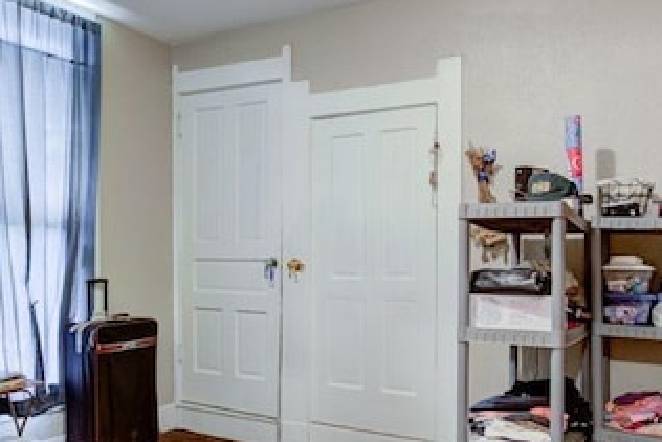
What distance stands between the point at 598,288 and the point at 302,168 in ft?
6.01

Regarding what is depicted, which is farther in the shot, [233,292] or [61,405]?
[233,292]

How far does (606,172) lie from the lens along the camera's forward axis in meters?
3.01

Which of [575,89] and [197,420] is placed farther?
[197,420]

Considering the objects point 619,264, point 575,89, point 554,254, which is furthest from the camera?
point 575,89

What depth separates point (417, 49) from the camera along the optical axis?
3.54m

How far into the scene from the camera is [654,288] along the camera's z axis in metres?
2.70

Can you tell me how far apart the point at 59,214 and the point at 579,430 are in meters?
2.77

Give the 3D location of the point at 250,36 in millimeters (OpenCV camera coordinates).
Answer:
(-483, -1084, 4066)

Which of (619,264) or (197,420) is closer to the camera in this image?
(619,264)

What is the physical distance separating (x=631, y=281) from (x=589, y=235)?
26 cm

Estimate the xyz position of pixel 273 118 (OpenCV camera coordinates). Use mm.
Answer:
(-340, -589, 3950)

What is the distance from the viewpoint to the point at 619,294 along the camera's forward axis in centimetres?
256

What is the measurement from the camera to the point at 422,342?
3391 millimetres

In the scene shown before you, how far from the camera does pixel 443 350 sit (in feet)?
10.8

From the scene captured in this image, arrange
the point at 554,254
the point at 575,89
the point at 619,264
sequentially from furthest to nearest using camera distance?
the point at 575,89
the point at 619,264
the point at 554,254

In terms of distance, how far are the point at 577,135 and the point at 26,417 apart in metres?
2.83

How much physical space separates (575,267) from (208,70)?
2516 mm

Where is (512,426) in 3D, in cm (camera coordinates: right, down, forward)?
(64, 73, 223)

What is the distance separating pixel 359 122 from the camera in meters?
3.67

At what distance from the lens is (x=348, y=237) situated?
366cm

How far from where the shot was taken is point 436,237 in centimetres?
337

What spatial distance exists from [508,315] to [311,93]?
2.01m
